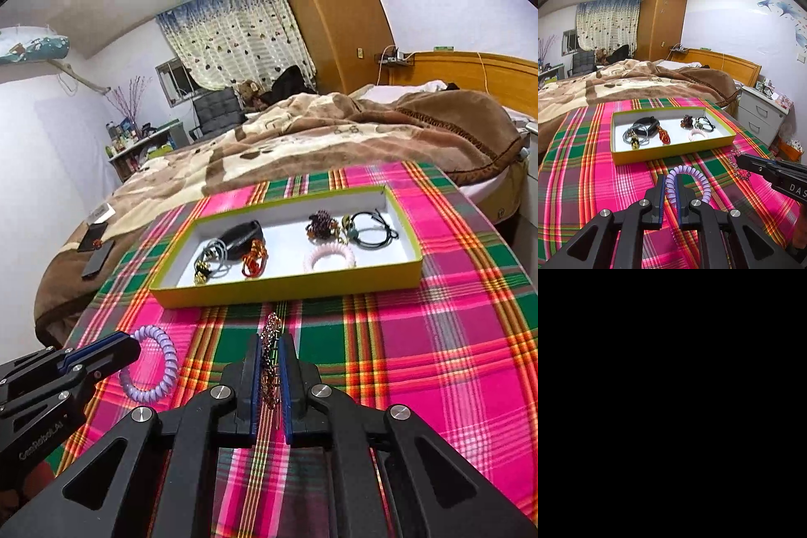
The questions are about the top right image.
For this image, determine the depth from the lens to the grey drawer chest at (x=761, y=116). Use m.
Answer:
0.768 m.
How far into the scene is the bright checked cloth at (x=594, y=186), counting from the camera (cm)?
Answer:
16.4 cm.
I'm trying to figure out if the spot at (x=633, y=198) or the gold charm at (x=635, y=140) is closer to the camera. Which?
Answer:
The spot at (x=633, y=198).
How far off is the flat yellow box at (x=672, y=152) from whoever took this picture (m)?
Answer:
0.238 m.
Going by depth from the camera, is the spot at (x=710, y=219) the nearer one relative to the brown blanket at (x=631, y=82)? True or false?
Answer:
True.
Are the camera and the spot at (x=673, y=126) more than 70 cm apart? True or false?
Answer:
False.
